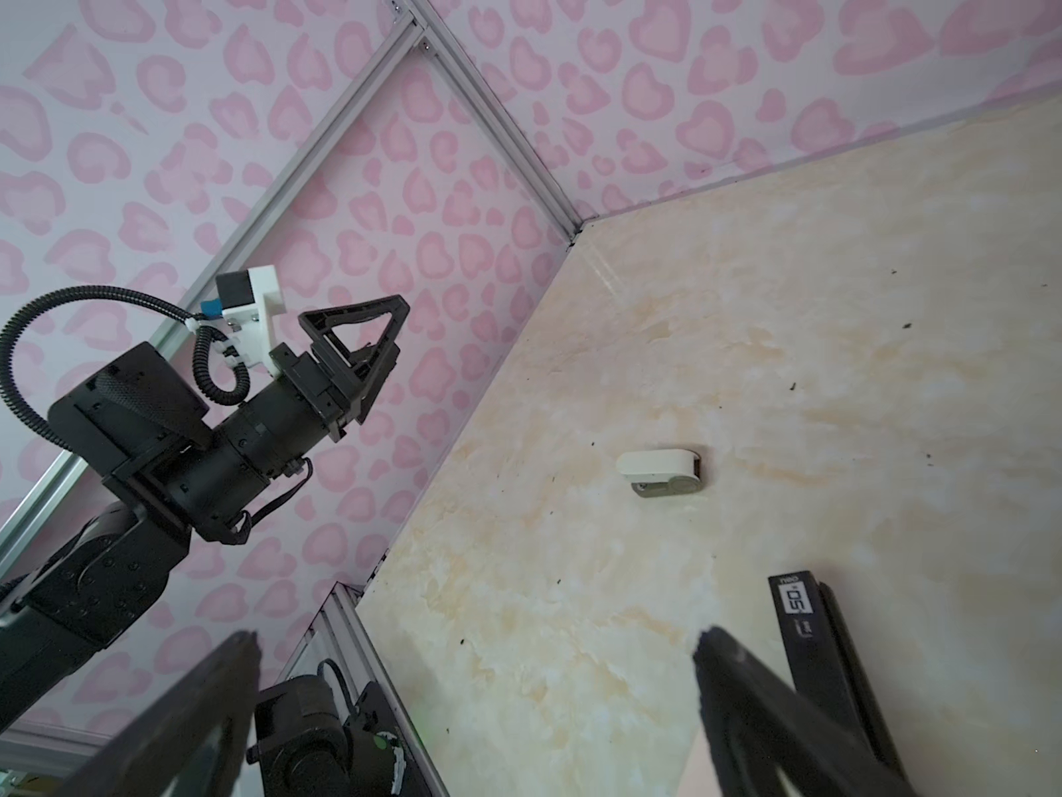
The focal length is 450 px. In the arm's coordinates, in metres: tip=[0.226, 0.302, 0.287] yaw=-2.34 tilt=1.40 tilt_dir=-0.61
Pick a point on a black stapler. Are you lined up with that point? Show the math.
Black stapler: pixel (820, 641)
Going straight down, the gripper lands: below the picture
Gap right in the picture ~ 0.038 m
Gap up in the picture ~ 0.064 m
Picture right, in the arm's axes = (cos(yaw), sin(yaw)) = (cos(-2.34), sin(-2.34)) = (-0.696, -0.718)
Picture up, in the arm's axes = (-sin(yaw), cos(yaw)) = (0.718, -0.696)
Move = gap right * picture right + gap up * picture up = 0.038 * (-0.696, -0.718) + 0.064 * (0.718, -0.696) = (0.020, -0.072) m
Target = tip + move = (0.226, 0.302) + (0.020, -0.072) = (0.246, 0.230) m
Length of the move = sqrt(0.020**2 + (-0.072)**2) = 0.075 m
Lined up (within 0.02 m)? 0.075 >= 0.02, so no
